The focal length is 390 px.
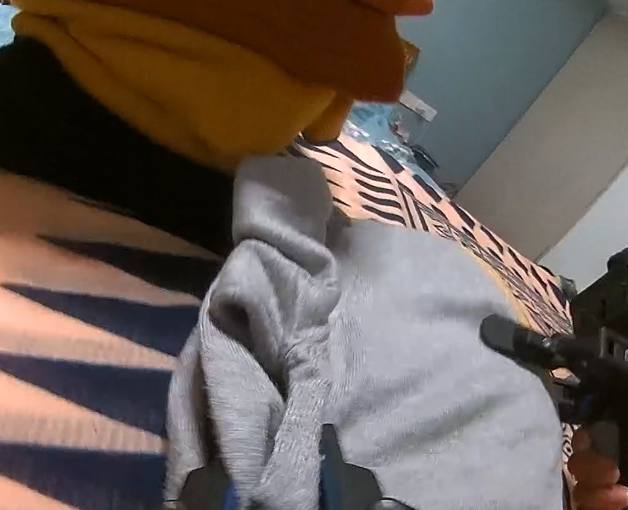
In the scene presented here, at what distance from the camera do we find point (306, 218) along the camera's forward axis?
0.19m

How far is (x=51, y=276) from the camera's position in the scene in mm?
149

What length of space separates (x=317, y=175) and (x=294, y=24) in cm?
8.6

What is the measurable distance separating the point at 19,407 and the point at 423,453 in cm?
14.8

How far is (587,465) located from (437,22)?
240.0 cm

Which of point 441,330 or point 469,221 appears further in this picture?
point 469,221

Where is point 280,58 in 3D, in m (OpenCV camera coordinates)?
(-0.016, -0.109, 0.196)

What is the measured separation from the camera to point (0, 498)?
0.07 m

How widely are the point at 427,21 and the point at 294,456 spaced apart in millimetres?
2453

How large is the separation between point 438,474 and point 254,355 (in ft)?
0.26

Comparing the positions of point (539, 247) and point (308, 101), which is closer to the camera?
point (308, 101)

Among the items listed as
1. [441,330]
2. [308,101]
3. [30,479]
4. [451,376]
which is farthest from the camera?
[308,101]

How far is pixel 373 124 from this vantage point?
5.227 feet

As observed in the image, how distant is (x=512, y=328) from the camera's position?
0.654ft

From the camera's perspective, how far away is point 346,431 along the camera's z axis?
11.5 centimetres

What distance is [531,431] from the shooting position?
0.498ft

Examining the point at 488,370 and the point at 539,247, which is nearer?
the point at 488,370

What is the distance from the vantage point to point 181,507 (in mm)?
69

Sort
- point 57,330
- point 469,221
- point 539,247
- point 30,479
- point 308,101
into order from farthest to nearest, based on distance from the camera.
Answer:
point 539,247 > point 469,221 > point 308,101 > point 57,330 > point 30,479

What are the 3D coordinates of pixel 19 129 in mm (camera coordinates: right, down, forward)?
(-164, -84, 172)

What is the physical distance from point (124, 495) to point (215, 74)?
0.20 m

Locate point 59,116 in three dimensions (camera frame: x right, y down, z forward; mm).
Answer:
(-139, -88, 180)

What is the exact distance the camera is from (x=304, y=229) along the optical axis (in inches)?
7.08
